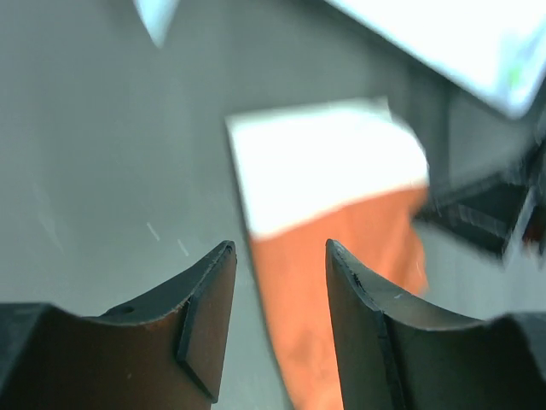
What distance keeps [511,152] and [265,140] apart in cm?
31.5

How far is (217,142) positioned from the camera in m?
0.218

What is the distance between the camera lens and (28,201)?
0.174 meters

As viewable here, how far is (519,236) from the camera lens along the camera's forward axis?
0.226m

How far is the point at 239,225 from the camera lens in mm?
232

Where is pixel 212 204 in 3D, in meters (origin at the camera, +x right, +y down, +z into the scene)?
(-0.043, -0.001, 0.221)

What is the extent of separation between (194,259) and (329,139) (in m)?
0.132

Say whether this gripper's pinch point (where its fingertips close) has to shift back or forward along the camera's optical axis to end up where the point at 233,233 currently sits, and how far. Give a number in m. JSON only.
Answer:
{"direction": "forward", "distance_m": 0.081}

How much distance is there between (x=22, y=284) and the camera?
0.579 ft

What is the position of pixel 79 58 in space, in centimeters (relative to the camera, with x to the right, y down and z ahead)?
(-10.6, -7.9, 17.7)

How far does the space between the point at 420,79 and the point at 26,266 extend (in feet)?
1.067

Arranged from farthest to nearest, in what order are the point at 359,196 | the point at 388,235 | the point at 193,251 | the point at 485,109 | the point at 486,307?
the point at 486,307
the point at 485,109
the point at 388,235
the point at 359,196
the point at 193,251

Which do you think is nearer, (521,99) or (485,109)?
(521,99)

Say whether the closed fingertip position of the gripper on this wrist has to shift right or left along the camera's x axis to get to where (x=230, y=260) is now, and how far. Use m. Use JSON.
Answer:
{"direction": "left", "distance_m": 0.020}

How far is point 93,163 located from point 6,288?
0.079m

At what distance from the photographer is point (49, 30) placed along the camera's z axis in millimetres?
170

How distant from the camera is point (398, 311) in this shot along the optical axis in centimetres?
7.2

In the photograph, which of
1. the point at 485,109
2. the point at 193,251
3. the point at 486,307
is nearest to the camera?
the point at 193,251

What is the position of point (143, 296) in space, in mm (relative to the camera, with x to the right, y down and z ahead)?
(-34, 23, 85)

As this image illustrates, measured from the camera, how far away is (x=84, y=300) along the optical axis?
0.191 m

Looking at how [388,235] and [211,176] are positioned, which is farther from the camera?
[388,235]

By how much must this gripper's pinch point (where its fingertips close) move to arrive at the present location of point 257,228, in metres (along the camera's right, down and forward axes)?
(-0.015, -0.003, 0.083)

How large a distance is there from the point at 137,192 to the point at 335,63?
17.2 cm

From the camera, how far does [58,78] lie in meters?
0.174

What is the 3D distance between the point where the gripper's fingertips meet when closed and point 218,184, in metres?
0.089

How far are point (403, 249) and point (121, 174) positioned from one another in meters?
0.236

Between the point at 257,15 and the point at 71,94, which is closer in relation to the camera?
the point at 71,94
